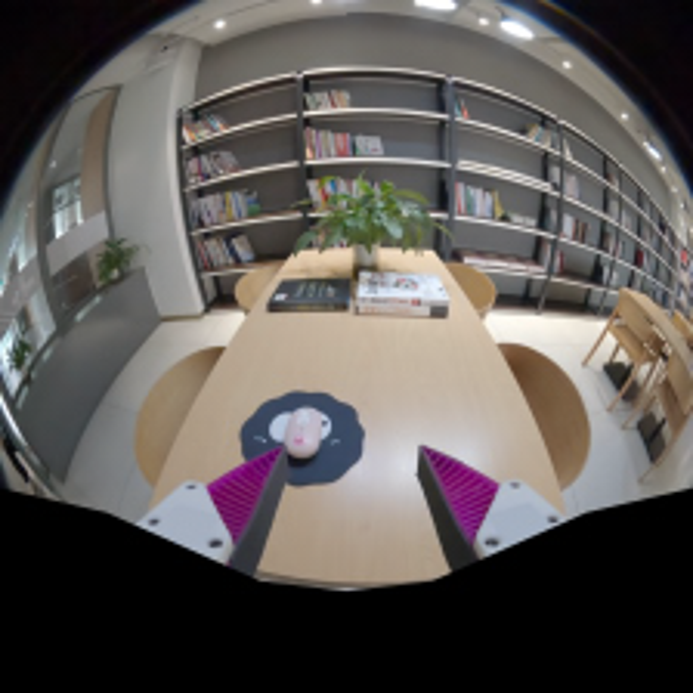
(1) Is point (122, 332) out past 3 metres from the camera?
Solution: no
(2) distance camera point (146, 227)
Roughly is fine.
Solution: 1.8 metres
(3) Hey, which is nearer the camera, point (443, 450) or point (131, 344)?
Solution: point (443, 450)
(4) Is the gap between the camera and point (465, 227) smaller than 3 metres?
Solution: yes
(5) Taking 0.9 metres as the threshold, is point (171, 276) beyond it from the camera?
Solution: yes
